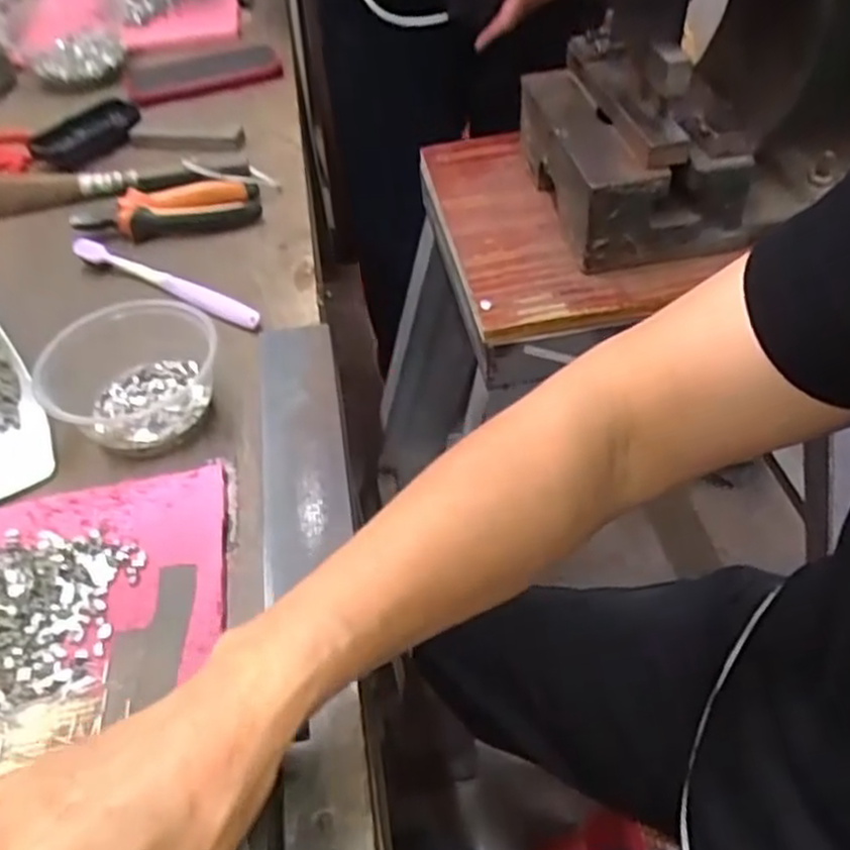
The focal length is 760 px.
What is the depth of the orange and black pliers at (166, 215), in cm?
63.7
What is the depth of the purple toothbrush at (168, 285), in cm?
57.5
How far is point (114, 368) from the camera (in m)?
0.45
